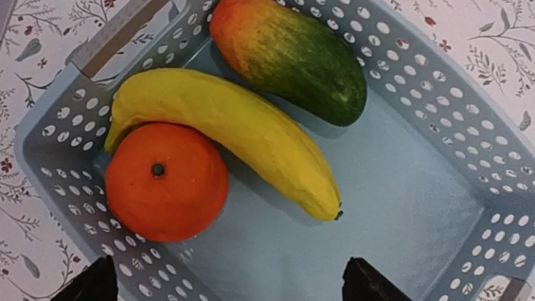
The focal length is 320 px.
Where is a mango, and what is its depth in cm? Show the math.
Location: (294, 57)
Endpoints: (211, 21), (366, 91)
Span in pixels = √((366 − 211)² + (91 − 21)²) = 170 px
Actual span ≈ 11.2 cm
Depth = focal length × actual span / span in pixels = 320 × 11.2 / 170 = 21.1 cm
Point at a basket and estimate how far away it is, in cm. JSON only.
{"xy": [421, 71], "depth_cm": 17.3}
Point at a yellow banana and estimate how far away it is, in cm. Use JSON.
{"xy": [232, 123], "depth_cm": 17.1}
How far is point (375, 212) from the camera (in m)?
0.209
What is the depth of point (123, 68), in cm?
19.6
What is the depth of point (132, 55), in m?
0.195
